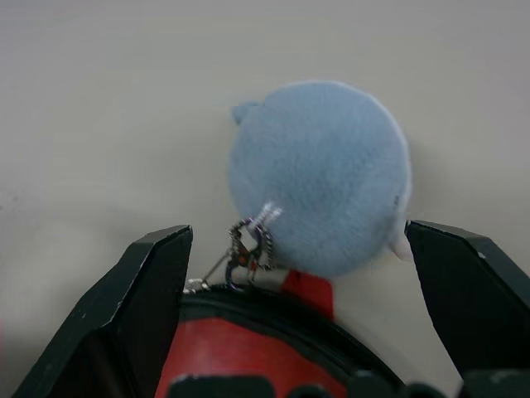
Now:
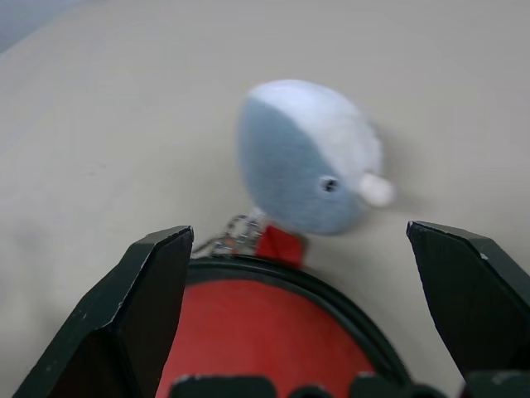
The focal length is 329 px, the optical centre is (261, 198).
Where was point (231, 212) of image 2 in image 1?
hidden
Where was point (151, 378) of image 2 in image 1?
on the gripper
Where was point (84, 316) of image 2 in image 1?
on the gripper
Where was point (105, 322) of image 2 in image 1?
on the gripper
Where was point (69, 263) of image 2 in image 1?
out of view
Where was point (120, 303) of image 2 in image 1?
on the gripper
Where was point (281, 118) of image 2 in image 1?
moved
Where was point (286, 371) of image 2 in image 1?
out of view
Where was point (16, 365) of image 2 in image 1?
out of view
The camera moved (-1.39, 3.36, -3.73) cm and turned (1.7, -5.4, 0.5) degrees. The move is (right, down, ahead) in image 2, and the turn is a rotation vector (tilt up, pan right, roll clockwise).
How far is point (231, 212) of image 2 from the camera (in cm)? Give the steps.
Match in image 1: hidden, so can't triangulate
Depth by eye ≈ 20.6 cm
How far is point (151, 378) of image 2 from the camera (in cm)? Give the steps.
Match in image 1: it moves with the camera, so can't triangulate
Depth by eye ≈ 7.0 cm
